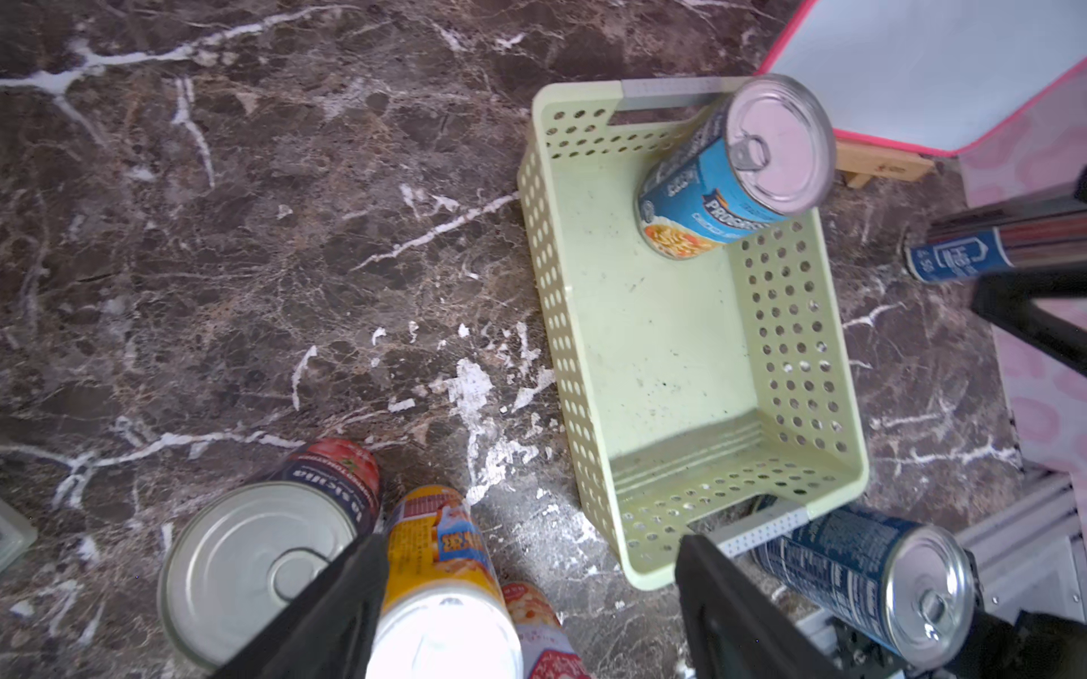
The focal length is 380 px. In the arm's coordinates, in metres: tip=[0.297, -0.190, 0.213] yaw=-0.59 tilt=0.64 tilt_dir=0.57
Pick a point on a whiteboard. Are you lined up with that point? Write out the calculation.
Whiteboard: pixel (941, 59)
Where the gripper would land, going straight down: (455, 441)
Offset right in the image ≈ 0.320 m
Offset up in the image ≈ 0.252 m
Image right, in the arm's axes = (cos(yaw), sin(yaw)) = (cos(-0.59), sin(-0.59)) = (0.831, -0.556)
Image up, in the arm's axes = (-sin(yaw), cos(yaw)) = (0.556, 0.831)
Move = offset right · image right + offset up · image up = 0.320 · (0.831, -0.556) + 0.252 · (0.556, 0.831) = (0.406, 0.031) m
Target = tip + move = (0.297, -0.190) + (0.406, 0.031) = (0.703, -0.159) m
Length of the move = √(0.406² + 0.031²) = 0.407 m
Lined up (within 0.02 m)? 0.407 ≥ 0.02, so no
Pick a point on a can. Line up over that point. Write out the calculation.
Can: pixel (723, 194)
Where the gripper would land, going straight down: (455, 441)
Offset right in the image ≈ 0.155 m
Offset up in the image ≈ 0.152 m
Image right, in the arm's axes = (cos(yaw), sin(yaw)) = (cos(-0.59), sin(-0.59)) = (0.831, -0.556)
Image up, in the arm's axes = (-sin(yaw), cos(yaw)) = (0.556, 0.831)
Move = offset right · image right + offset up · image up = 0.155 · (0.831, -0.556) + 0.152 · (0.556, 0.831) = (0.213, 0.040) m
Target = tip + move = (0.297, -0.190) + (0.213, 0.040) = (0.510, -0.150) m
Length of the move = √(0.213² + 0.040²) = 0.217 m
Lined up to begin with (within 0.02 m)? 0.217 ≥ 0.02, so no
